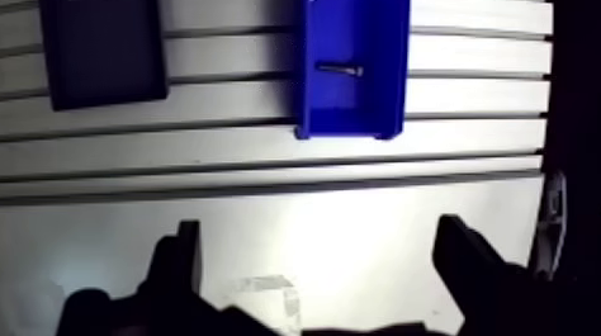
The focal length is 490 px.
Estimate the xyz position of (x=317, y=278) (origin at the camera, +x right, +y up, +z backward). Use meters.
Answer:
(0.022, -0.134, -0.585)

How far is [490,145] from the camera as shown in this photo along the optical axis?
582mm

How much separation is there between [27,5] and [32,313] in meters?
0.388

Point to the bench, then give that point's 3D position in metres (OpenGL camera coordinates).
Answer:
[232,146], at (-0.074, 0.024, -0.531)

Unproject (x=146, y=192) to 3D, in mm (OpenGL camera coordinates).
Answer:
(-174, -27, -533)

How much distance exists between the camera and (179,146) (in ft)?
1.712

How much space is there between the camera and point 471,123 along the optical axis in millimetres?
569

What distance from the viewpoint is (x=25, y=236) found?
51.2 cm

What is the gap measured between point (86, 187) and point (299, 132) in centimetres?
25.1

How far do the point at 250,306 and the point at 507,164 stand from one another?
377mm

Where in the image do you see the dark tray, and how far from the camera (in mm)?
(99, 58), 473 mm

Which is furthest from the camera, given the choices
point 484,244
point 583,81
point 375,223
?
point 583,81

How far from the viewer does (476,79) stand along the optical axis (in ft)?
1.812

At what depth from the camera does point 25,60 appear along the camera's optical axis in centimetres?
46.3

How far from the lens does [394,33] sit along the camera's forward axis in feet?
1.523

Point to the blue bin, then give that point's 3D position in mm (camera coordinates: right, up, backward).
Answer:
(353, 6), at (60, 172, -503)

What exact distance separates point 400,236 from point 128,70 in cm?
37.0

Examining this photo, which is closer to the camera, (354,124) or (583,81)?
(354,124)

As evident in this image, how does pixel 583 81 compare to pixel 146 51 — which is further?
pixel 583 81

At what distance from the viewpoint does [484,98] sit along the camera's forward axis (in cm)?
56.2
